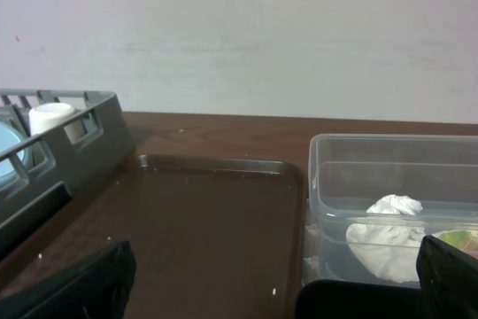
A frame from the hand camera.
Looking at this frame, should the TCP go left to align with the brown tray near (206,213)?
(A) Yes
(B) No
(A)
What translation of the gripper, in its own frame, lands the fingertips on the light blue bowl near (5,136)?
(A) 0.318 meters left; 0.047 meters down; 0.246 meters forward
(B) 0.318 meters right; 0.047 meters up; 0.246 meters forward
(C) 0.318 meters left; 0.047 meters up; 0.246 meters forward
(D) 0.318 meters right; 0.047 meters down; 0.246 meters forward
(A)
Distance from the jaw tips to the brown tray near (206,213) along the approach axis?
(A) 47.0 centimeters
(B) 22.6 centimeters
(B)
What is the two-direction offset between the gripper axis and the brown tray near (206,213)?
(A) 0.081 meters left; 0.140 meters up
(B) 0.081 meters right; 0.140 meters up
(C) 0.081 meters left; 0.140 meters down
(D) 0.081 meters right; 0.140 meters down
(C)
